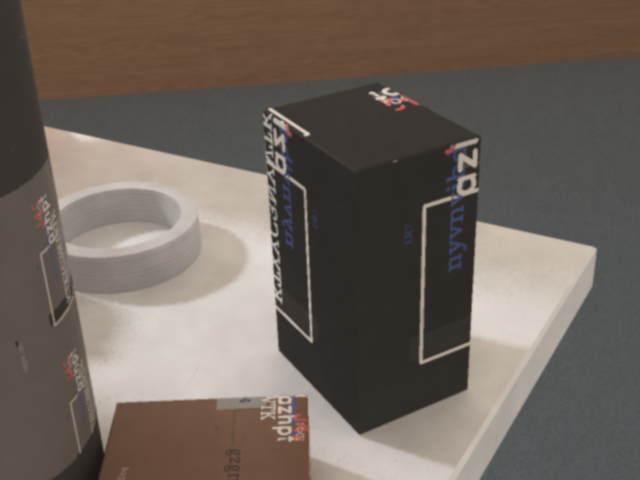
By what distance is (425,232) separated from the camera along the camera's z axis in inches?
15.86

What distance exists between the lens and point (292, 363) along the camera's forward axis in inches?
18.93

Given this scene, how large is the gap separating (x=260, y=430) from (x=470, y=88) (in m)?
3.013

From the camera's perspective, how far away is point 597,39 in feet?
11.394

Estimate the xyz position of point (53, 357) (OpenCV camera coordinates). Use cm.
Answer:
(-9.5, 4.2, 34.5)

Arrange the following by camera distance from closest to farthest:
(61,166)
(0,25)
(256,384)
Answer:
(0,25) < (256,384) < (61,166)

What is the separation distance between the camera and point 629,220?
8.032 ft

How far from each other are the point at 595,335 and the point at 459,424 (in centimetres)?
166.5

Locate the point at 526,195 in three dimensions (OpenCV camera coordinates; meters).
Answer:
(0.551, -0.119, 2.587)

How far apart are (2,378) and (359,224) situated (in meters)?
0.145

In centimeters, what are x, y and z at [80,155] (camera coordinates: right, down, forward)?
(-17.7, -6.2, 71.5)

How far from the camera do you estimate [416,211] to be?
0.395 m

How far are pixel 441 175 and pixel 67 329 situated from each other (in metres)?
0.158

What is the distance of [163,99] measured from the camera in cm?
329.6

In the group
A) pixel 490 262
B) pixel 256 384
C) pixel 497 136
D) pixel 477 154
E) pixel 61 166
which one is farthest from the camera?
pixel 497 136

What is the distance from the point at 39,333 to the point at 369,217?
0.436 feet

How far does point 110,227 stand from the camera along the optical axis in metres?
0.615

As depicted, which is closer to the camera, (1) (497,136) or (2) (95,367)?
(2) (95,367)

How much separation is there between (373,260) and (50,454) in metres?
0.145

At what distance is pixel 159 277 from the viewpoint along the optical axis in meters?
0.552

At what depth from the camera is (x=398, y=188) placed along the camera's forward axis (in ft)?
1.264

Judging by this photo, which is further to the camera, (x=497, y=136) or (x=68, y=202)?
(x=497, y=136)
